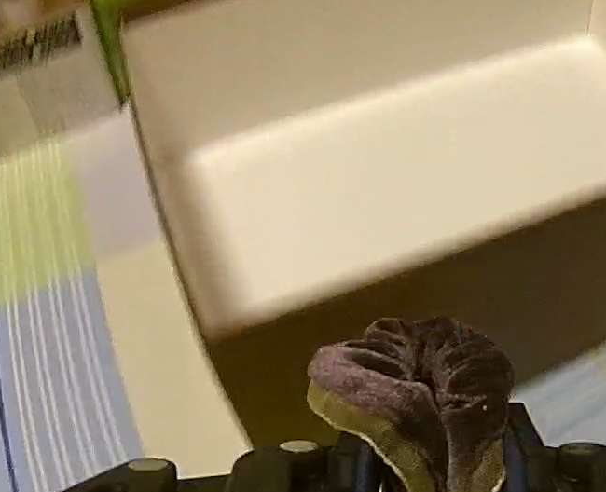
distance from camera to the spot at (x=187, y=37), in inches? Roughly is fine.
Around 16 in.
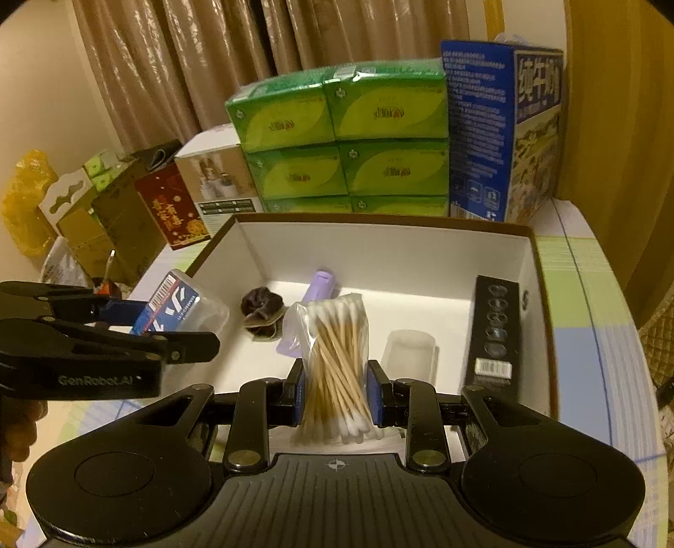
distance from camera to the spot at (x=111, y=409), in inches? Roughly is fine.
Around 13 in.
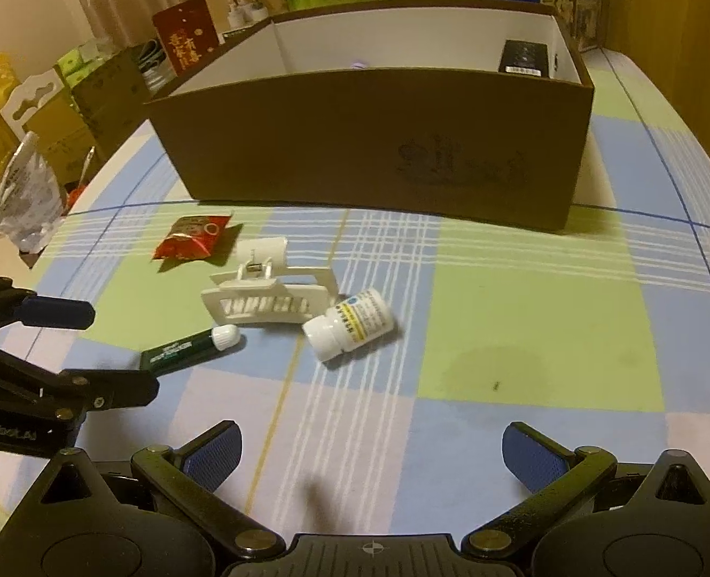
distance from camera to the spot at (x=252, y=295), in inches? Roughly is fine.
Around 9 in.
